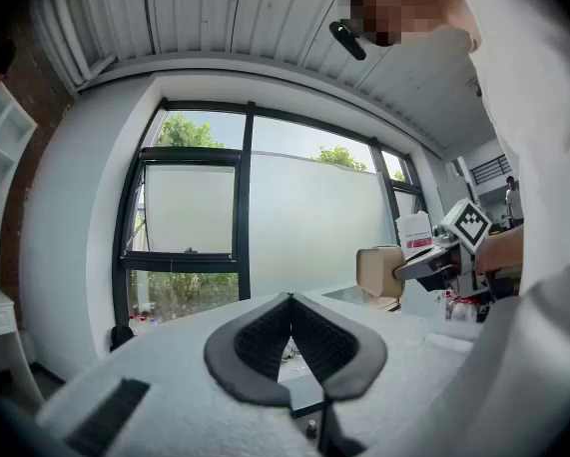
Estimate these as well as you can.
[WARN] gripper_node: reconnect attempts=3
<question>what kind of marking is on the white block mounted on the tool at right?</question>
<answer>Black and white square fiducial-style pattern</answer>
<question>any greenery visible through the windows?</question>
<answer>Yes, trees and bushes</answer>
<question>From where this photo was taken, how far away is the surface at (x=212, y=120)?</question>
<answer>Roughly 47.7 inches.</answer>
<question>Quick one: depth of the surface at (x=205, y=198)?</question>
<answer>Roughly 44.1 inches.</answer>
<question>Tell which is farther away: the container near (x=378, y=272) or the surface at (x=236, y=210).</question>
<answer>The surface at (x=236, y=210).</answer>
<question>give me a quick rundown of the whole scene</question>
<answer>Fisheye view of a bright room with big dark-framed windows and a ribbed white ceiling. Dark gripper fingers sit over a pale surface in the foreground. On the right, someone in white has a hand by a tool with a tan block at its tip, and another person is in the background.</answer>
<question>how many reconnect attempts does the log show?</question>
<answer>The log shows 3 reconnect attempts.</answer>
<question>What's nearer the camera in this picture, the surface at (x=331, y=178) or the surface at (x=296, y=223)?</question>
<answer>The surface at (x=296, y=223).</answer>
